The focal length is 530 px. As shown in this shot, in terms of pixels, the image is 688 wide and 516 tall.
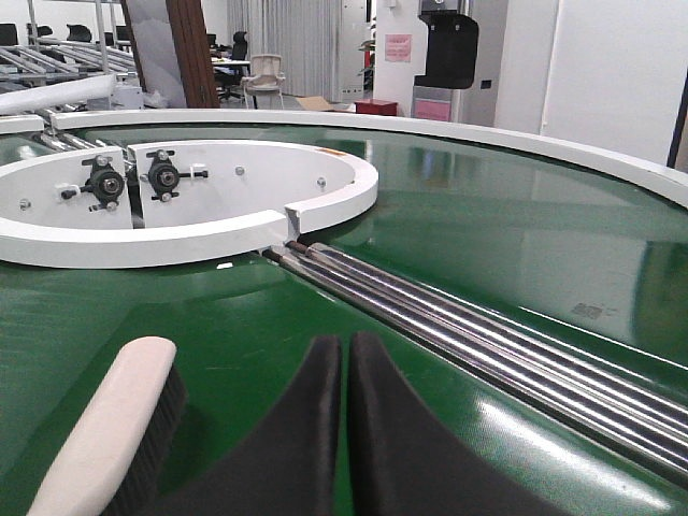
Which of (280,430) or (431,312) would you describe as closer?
(280,430)

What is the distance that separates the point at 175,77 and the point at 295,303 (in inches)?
68.34

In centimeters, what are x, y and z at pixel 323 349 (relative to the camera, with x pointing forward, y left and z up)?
(11.4, 0.4, -2.3)

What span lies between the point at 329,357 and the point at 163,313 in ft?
1.41

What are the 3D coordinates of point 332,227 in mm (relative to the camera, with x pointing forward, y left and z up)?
(755, 16, 21)

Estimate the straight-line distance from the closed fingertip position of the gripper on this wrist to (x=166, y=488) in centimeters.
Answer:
25.0

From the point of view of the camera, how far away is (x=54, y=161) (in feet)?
3.05

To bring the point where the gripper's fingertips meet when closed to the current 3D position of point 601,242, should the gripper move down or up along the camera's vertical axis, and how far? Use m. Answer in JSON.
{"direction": "up", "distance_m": 0.030}

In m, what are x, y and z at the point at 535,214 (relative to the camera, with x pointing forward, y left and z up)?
(0.819, -0.295, 0.042)

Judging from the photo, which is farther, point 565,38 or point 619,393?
point 565,38

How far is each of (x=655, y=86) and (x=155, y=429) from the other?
3.24 m

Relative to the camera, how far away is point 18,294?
1.757 ft

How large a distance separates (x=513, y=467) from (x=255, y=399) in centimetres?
18.1

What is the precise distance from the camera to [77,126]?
1.43m

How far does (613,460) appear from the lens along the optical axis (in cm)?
33.7

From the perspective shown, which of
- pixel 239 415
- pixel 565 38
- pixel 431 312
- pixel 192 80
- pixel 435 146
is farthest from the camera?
pixel 565 38

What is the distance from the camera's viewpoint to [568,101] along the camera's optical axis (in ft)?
10.57

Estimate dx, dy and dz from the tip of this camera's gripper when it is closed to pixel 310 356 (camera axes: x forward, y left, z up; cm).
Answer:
(-0.6, 0.7, 0.5)

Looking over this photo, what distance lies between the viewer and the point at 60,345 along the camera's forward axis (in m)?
0.45

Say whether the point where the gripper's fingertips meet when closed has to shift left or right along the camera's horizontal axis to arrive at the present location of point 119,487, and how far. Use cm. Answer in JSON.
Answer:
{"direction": "left", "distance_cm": 10.4}

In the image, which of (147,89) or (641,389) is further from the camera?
(147,89)

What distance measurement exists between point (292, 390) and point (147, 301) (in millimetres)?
468

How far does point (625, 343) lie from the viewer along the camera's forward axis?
0.47 metres

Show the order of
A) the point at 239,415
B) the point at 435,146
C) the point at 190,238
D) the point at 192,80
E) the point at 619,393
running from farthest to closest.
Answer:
1. the point at 192,80
2. the point at 435,146
3. the point at 190,238
4. the point at 619,393
5. the point at 239,415

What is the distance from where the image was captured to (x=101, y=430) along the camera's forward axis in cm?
26.9

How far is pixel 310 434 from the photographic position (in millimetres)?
83

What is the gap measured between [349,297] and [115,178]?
2.128 feet
